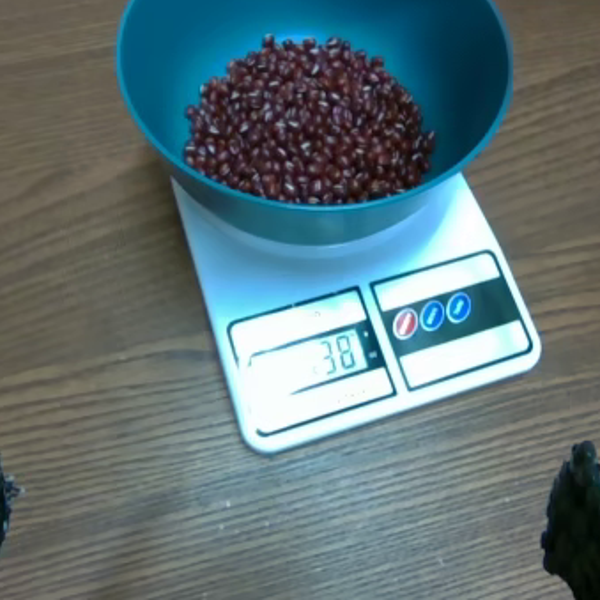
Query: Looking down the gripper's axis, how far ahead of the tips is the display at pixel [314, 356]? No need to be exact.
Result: 159 mm
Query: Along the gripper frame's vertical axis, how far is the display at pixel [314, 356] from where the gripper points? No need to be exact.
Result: down by 79 mm
